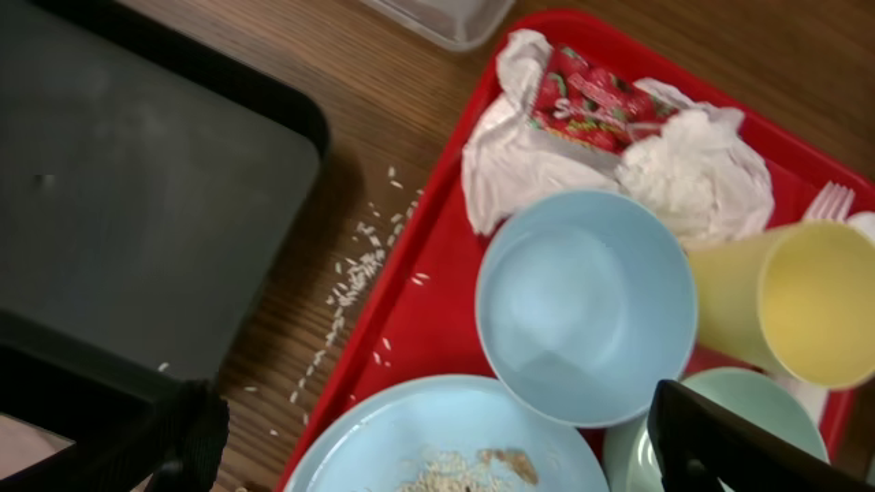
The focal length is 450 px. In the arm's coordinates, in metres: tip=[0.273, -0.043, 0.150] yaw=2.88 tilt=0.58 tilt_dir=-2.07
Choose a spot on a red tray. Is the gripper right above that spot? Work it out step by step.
Red tray: pixel (414, 315)
Where the gripper would land: (392, 335)
Offset right in the picture ≈ 0.013 m
Offset up in the picture ≈ 0.012 m
Picture right, in the arm's axes = (cos(yaw), sin(yaw)) = (cos(2.88), sin(2.88)) = (-0.966, 0.259)
Picture up, in the arm's axes = (-sin(yaw), cos(yaw)) = (-0.259, -0.966)
Move = offset right × picture right + offset up × picture up = 0.013 × (-0.966, 0.259) + 0.012 × (-0.259, -0.966) = (-0.016, -0.008) m
Goal = tip + move = (0.273, -0.043) + (-0.016, -0.008) = (0.257, -0.051) m
Length of the move = √((-0.016)² + (-0.008)²) = 0.018 m
Lined up (within 0.02 m)? 0.018 < 0.02, so yes
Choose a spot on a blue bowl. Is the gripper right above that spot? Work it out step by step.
Blue bowl: pixel (588, 312)
Where the gripper would land: (392, 335)
Offset right in the picture ≈ 0.118 m
Offset up in the picture ≈ 0.014 m
Picture right, in the arm's axes = (cos(yaw), sin(yaw)) = (cos(2.88), sin(2.88)) = (-0.966, 0.259)
Picture up, in the arm's axes = (-sin(yaw), cos(yaw)) = (-0.259, -0.966)
Move = offset right × picture right + offset up × picture up = 0.118 × (-0.966, 0.259) + 0.014 × (-0.259, -0.966) = (-0.118, 0.017) m
Goal = tip + move = (0.273, -0.043) + (-0.118, 0.017) = (0.155, -0.026) m
Length of the move = √((-0.118)² + 0.017²) = 0.119 m
Lined up (within 0.02 m)? 0.119 ≥ 0.02, so no
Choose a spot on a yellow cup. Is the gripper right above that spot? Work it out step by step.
Yellow cup: pixel (785, 282)
Where the gripper would land: (392, 335)
Offset right in the picture ≈ 0.221 m
Offset up in the picture ≈ 0.032 m
Picture right, in the arm's axes = (cos(yaw), sin(yaw)) = (cos(2.88), sin(2.88)) = (-0.966, 0.259)
Picture up, in the arm's axes = (-sin(yaw), cos(yaw)) = (-0.259, -0.966)
Move = offset right × picture right + offset up × picture up = 0.221 × (-0.966, 0.259) + 0.032 × (-0.259, -0.966) = (-0.222, 0.026) m
Goal = tip + move = (0.273, -0.043) + (-0.222, 0.026) = (0.051, -0.017) m
Length of the move = √((-0.222)² + 0.026²) = 0.224 m
Lined up (within 0.02 m)? 0.224 ≥ 0.02, so no
